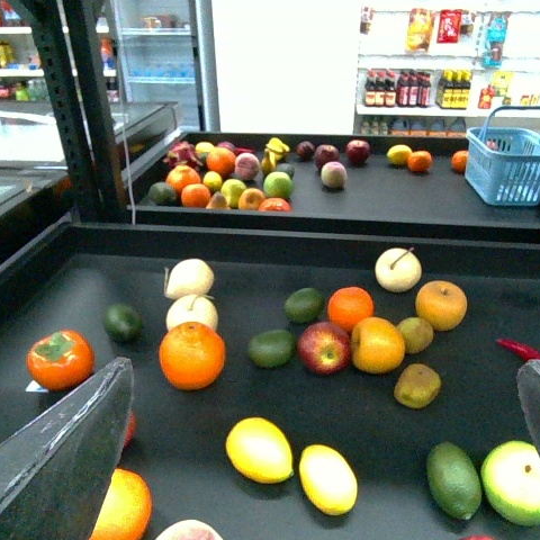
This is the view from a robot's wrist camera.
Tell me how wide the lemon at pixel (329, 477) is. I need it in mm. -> roughly 60 millimeters
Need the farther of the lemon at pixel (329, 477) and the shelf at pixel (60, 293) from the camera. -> the shelf
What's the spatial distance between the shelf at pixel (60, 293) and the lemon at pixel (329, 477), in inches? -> roughly 26.7 inches
